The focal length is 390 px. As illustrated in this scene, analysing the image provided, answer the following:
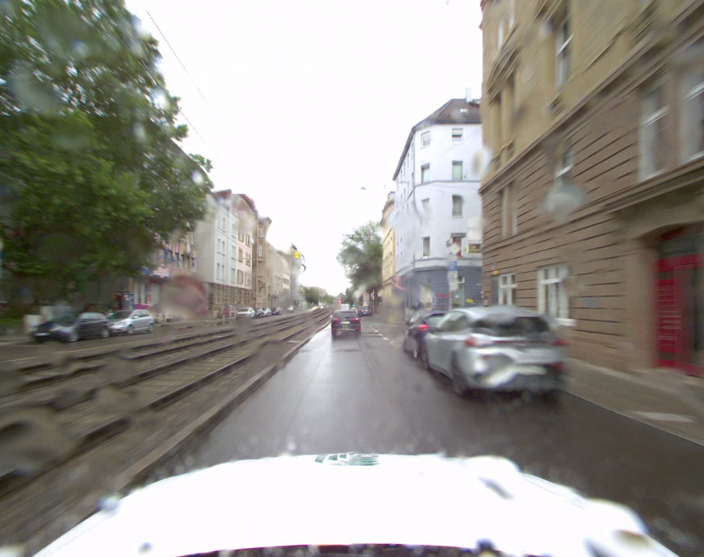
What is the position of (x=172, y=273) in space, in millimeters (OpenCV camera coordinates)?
(-18429, -424, 39336)

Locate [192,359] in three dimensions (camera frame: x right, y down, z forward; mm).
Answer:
(-4540, 2274, 10726)

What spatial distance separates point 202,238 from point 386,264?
89.1 feet

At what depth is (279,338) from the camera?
20.2 metres

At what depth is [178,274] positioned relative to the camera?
4059cm

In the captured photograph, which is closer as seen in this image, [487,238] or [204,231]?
[487,238]

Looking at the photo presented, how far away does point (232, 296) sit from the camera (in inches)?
2202

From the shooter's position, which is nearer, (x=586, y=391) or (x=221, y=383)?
(x=586, y=391)

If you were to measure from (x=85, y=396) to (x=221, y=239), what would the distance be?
47.3 m

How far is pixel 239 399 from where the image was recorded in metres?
6.43

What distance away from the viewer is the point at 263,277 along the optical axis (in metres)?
72.9

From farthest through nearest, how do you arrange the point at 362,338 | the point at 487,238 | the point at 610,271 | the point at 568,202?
1. the point at 362,338
2. the point at 487,238
3. the point at 568,202
4. the point at 610,271

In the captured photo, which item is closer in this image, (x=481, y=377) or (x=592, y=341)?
(x=481, y=377)

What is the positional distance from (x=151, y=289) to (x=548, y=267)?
118 feet

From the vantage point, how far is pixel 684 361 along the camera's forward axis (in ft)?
24.5

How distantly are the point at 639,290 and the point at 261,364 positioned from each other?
911 cm

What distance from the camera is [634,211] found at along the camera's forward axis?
27.6 ft

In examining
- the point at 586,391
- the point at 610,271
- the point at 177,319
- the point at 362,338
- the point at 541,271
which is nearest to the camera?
the point at 586,391

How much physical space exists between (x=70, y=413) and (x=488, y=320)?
680 cm

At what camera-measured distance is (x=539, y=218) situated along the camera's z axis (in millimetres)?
12546

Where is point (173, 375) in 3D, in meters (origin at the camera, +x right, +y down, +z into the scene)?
(-4.24, 2.27, 8.93)

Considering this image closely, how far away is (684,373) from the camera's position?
7.50 metres

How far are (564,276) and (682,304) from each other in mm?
3947
